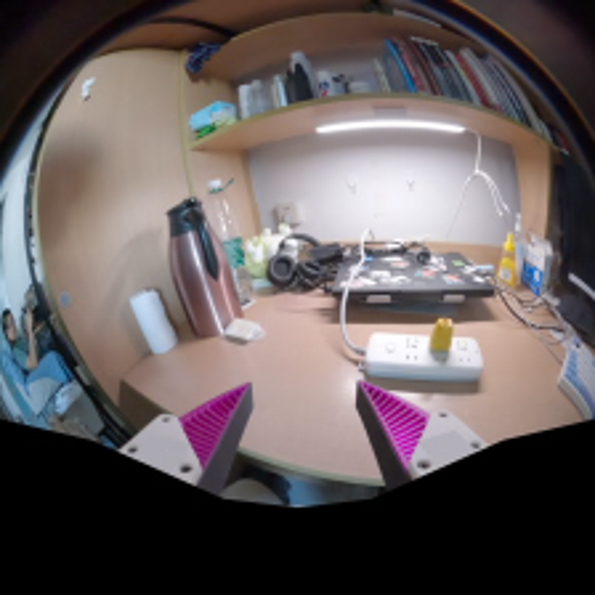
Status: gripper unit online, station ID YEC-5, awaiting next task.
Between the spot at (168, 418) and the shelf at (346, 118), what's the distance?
Approximately 26.2in.
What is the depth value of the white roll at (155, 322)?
Approximately 16.2in.
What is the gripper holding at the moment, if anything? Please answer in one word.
Nothing
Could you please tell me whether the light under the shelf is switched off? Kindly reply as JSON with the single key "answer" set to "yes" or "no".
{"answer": "no"}
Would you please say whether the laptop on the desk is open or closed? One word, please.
Closed
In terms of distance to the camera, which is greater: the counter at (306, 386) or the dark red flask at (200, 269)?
The dark red flask.
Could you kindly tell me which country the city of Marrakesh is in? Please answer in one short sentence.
Marrakesh is in Morocco.
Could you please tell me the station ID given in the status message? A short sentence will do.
The station ID is YEC-5.
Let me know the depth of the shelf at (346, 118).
Approximately 18.0in.
